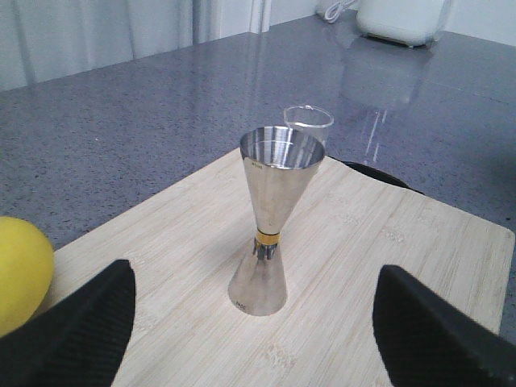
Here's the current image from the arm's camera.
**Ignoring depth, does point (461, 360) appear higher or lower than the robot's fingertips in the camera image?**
lower

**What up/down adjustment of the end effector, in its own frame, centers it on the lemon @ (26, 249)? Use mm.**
down 39

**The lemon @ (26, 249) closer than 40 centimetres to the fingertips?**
yes

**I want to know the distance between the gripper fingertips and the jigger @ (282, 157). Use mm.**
127

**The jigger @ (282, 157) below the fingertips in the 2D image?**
no

